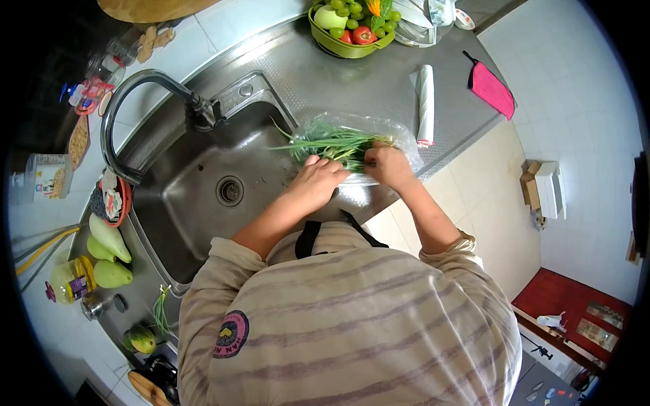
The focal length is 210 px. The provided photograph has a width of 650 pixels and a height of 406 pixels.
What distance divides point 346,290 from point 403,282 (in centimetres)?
6.6

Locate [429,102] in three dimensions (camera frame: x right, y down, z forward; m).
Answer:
(0.278, -0.282, 0.484)

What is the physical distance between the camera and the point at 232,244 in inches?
11.24

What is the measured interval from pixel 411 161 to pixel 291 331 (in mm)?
417

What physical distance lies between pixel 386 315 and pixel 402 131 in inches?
13.89

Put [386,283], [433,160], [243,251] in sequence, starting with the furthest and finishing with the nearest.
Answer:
[433,160]
[243,251]
[386,283]

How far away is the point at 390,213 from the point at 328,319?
1239 mm

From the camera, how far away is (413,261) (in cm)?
24.2

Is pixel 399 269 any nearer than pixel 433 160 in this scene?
Yes

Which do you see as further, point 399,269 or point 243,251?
point 243,251

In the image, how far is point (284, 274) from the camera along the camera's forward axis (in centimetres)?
23.9

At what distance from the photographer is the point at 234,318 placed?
19.1 centimetres

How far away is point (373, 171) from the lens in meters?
0.435

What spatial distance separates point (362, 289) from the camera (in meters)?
0.212

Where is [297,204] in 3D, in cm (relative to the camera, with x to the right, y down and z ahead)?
(-5.2, 0.1, 33.8)

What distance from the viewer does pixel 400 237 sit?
45.45 inches

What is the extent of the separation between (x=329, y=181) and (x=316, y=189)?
0.106 ft

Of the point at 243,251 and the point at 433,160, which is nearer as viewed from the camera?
the point at 243,251

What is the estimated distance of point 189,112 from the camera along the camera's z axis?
38.2cm

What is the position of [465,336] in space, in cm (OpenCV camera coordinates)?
(13.6, 13.2, 14.4)

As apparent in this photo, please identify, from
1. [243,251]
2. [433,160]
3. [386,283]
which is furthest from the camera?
[433,160]

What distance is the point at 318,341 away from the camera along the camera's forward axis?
167 millimetres

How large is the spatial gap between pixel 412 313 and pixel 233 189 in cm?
73.3
